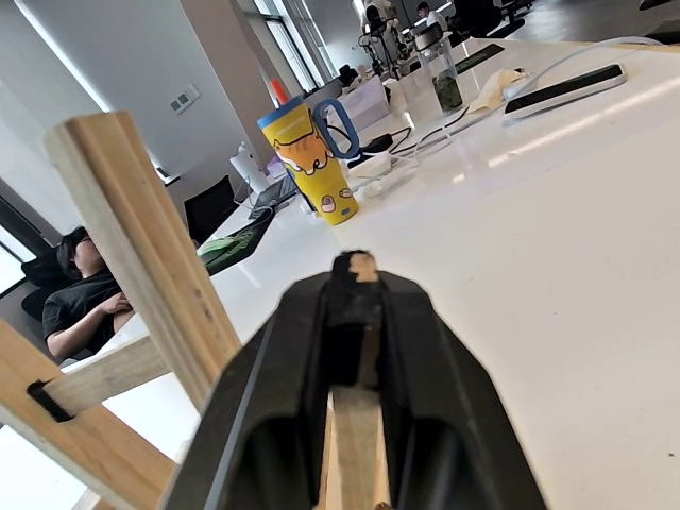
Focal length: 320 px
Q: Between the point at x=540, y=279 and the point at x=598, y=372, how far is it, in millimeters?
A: 86 mm
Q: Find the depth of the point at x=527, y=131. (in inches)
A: 18.5 in
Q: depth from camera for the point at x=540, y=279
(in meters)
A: 0.247 m
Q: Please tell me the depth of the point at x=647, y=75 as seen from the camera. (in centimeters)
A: 41.2 cm
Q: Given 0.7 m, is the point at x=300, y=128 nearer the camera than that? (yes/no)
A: Yes
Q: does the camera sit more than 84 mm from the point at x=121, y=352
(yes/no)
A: Yes
